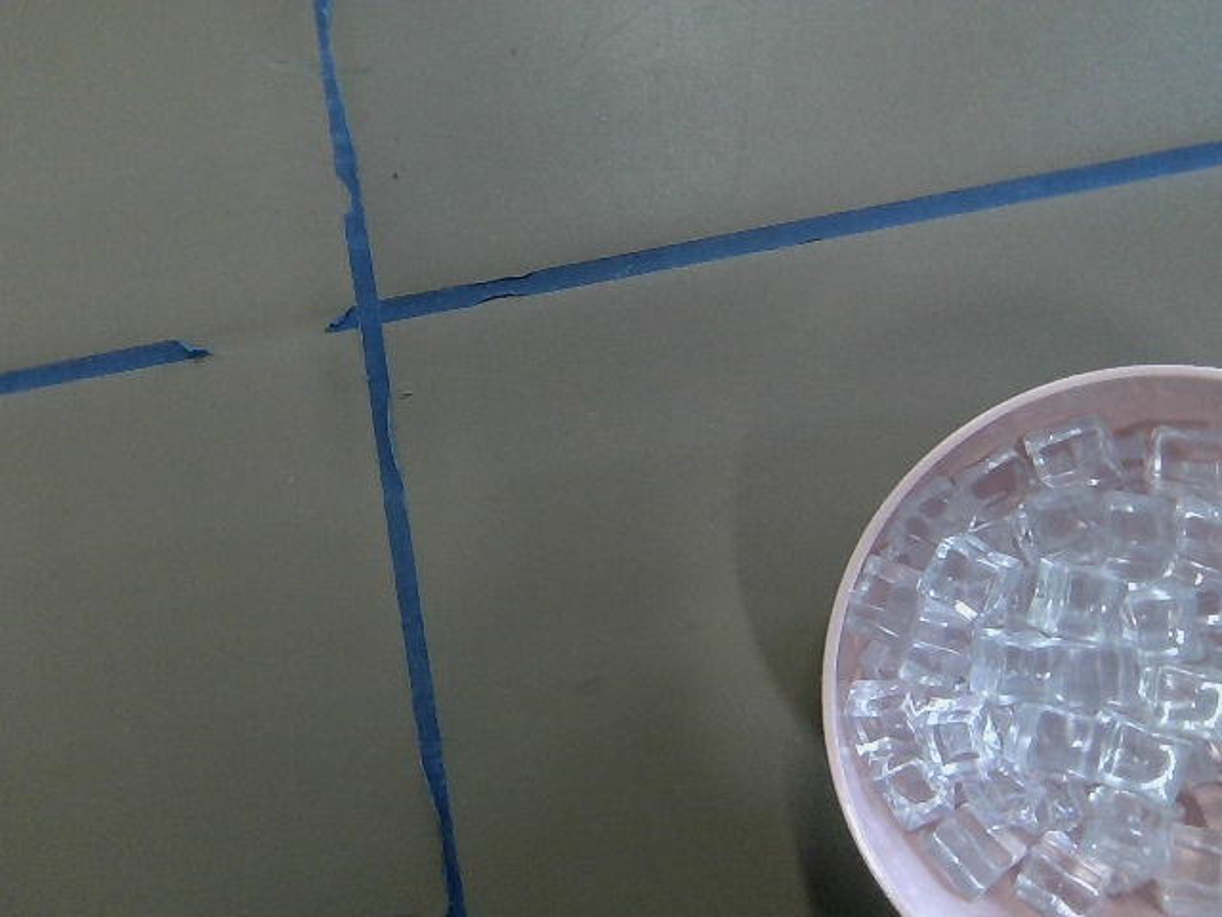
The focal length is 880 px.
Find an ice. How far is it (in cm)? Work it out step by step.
Position in the image: (974, 854)
Edge pixels: (944, 820), (1001, 876)
Size in the image = sqrt((1001 - 944)^2 + (876 - 820)^2) = 80 px
True size: about 2.7 cm
Depth = focal length * true size / size in the image = 880 * 2.7 / 80 = 29.7 cm
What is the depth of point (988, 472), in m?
0.318
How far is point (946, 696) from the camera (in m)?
0.303
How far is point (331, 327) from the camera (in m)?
0.384
